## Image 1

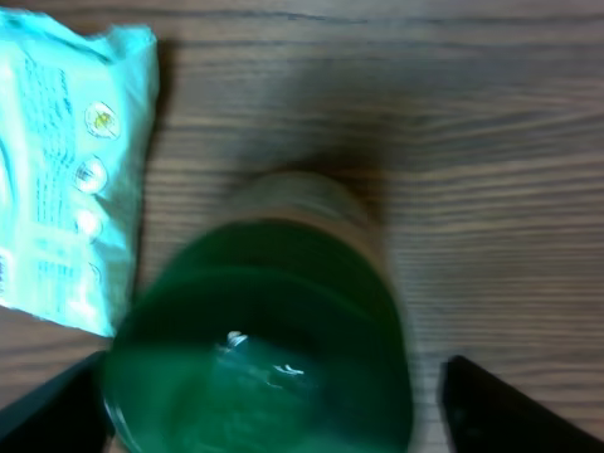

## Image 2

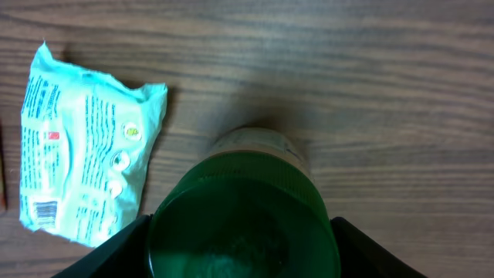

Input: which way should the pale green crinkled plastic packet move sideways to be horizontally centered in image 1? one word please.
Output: right
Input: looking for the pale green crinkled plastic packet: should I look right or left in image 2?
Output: left
